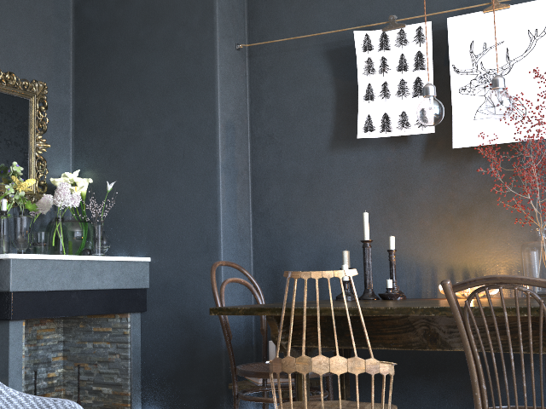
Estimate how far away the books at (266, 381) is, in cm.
382.6
